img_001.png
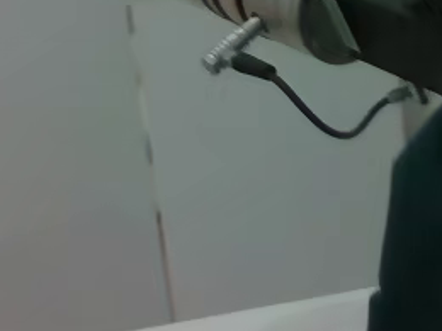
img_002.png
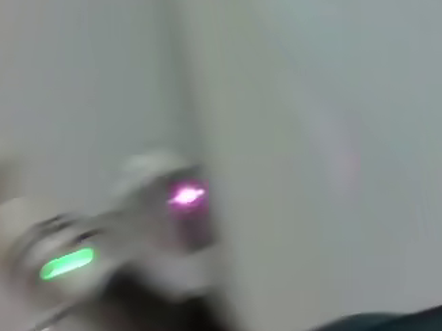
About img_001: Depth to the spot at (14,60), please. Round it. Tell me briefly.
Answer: 5 ft or so.
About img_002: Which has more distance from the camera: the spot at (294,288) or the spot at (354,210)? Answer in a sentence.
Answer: I think the spot at (294,288).
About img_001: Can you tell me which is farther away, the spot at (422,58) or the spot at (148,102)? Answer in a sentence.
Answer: The spot at (148,102) is more distant.
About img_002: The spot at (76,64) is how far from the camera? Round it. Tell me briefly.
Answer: Approximately 5 ft.
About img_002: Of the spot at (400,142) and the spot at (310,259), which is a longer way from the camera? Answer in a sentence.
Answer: That's the spot at (310,259).
